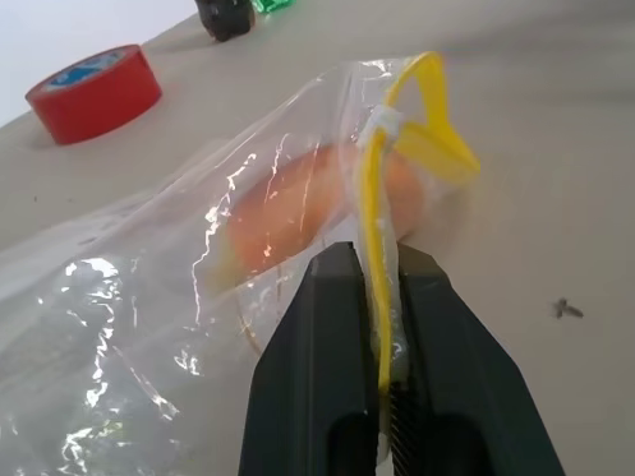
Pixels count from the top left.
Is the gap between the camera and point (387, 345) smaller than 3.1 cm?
No.
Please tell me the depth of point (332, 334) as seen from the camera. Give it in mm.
66 mm.
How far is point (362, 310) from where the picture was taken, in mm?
Estimated at 71 mm.
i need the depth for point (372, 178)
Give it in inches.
The depth is 3.3 in.
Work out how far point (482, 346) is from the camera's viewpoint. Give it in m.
It's roughly 0.067 m from the lens.
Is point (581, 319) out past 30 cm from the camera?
No.
